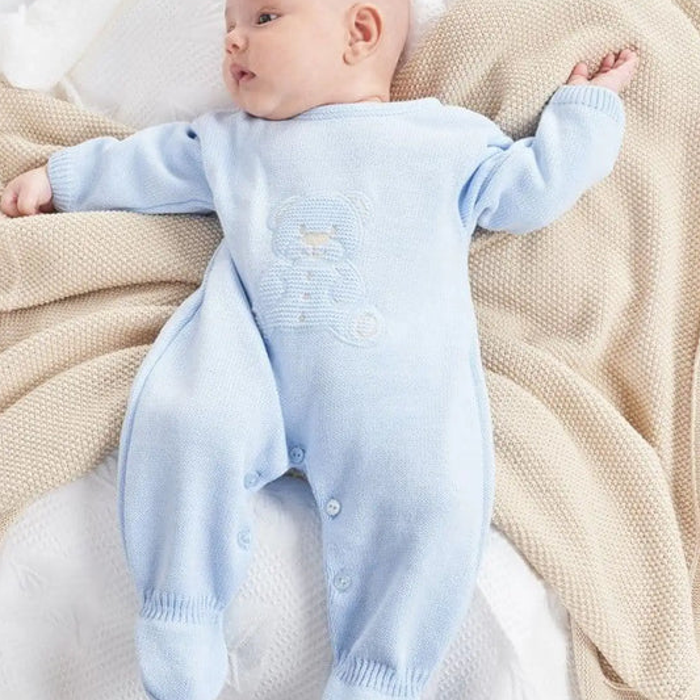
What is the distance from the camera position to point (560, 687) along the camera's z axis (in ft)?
3.84

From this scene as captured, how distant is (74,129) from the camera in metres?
1.40

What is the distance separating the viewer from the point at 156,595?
1.11 metres

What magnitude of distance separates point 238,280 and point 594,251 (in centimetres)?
38

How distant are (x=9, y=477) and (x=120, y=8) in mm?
611

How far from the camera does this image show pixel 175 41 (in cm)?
143

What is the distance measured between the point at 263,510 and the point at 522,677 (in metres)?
0.29

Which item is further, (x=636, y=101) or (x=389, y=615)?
(x=636, y=101)

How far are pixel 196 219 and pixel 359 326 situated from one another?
276 millimetres

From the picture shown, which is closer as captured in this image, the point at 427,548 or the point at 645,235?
the point at 427,548

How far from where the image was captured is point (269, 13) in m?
1.27

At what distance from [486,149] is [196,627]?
0.55 meters

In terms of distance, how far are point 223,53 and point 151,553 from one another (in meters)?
0.60

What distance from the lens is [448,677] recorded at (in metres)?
1.14

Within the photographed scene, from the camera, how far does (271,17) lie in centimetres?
128

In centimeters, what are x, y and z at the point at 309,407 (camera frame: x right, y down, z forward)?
(-4, 5, 116)

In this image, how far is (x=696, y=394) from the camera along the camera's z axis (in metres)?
1.28

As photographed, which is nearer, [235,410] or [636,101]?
[235,410]

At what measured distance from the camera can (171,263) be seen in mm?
1300

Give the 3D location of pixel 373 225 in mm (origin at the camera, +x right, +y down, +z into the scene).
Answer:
(23, -123, 1201)

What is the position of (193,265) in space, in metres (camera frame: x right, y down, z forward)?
(-0.17, -0.09, 1.31)
